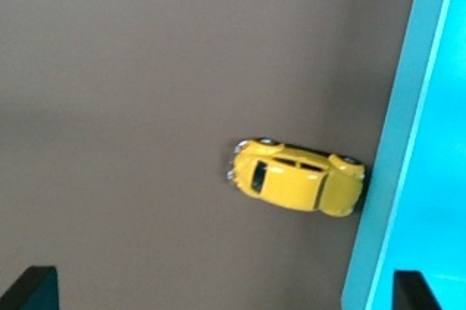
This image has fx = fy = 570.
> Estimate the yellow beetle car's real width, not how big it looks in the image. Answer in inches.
1.9 in.
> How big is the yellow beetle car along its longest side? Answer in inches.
4.2 in.
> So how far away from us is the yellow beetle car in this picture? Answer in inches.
17.4 in.
